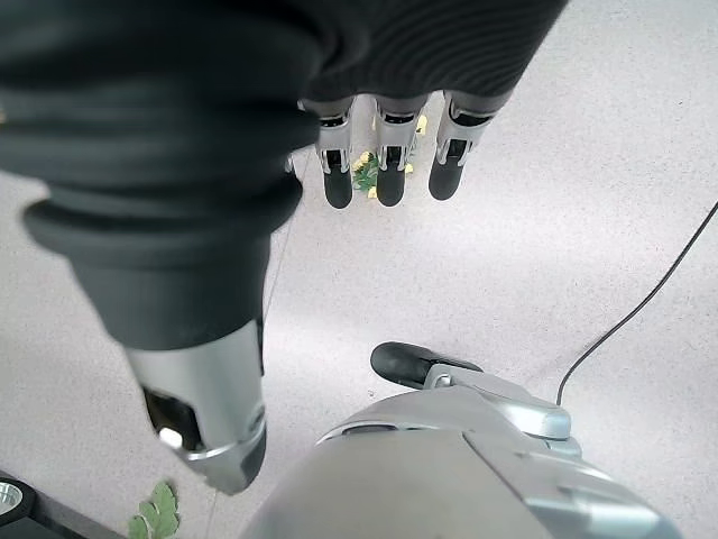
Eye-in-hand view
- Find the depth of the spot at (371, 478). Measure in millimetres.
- About 124 millimetres.
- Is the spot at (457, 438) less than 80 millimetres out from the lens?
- Nope.
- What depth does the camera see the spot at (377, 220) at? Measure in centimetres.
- Approximately 66.1 centimetres.
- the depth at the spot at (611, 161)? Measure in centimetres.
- The spot at (611, 161) sits about 60.4 centimetres away.
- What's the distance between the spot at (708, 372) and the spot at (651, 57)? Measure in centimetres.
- That's roughly 53.7 centimetres.
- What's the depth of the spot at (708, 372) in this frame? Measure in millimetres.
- Depth: 533 millimetres.
